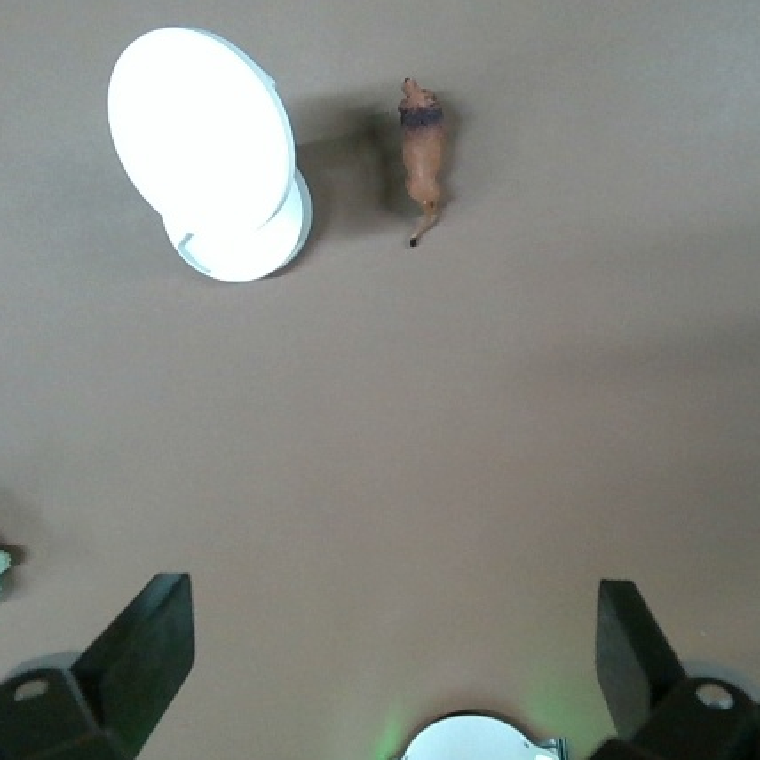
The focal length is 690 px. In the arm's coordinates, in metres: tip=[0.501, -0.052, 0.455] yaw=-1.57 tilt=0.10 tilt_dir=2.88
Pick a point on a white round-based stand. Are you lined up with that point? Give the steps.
White round-based stand: at (197, 118)
Where the gripper would land: (440, 336)
Gap right in the picture ≈ -0.127 m
Gap up in the picture ≈ 0.156 m
Picture right, in the arm's axes = (cos(yaw), sin(yaw)) = (cos(-1.57), sin(-1.57)) = (0.001, -1.000)
Picture up, in the arm's axes = (-sin(yaw), cos(yaw)) = (1.000, 0.001)
Move = gap right × picture right + gap up × picture up = -0.127 × (0.001, -1.000) + 0.156 × (1.000, 0.001) = (0.156, 0.127) m
Goal = tip + move = (0.501, -0.052) + (0.156, 0.127) = (0.657, 0.075) m
Length of the move = √(0.156² + 0.127²) = 0.201 m
Lined up (within 0.02 m)? 0.201 ≥ 0.02, so no
